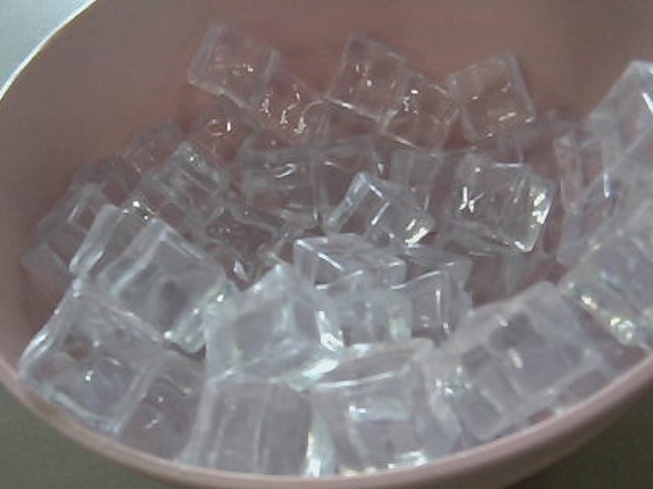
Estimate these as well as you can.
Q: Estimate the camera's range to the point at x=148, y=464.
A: It's 131 mm away.
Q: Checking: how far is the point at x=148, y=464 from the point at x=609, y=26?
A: They're about 173 mm apart.
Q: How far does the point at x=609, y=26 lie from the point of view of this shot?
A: Its depth is about 217 mm.
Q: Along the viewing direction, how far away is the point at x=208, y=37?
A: Depth: 250 mm.
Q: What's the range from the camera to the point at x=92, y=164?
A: Somewhere near 232 mm.
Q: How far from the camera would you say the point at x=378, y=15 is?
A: The point at x=378, y=15 sits about 254 mm away.
